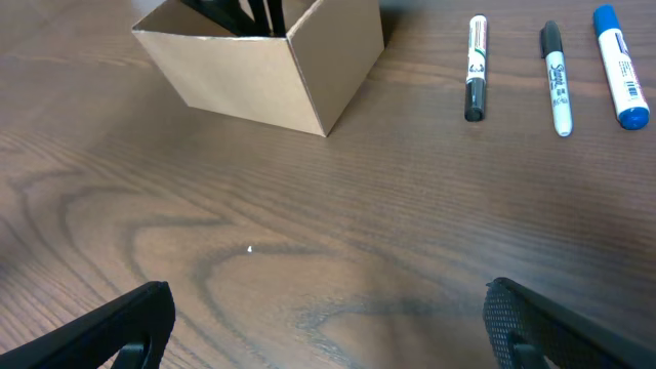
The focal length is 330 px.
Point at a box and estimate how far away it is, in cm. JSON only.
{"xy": [281, 81], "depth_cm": 26.0}
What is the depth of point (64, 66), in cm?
57.5
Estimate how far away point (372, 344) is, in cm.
18.9
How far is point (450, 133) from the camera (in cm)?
26.4
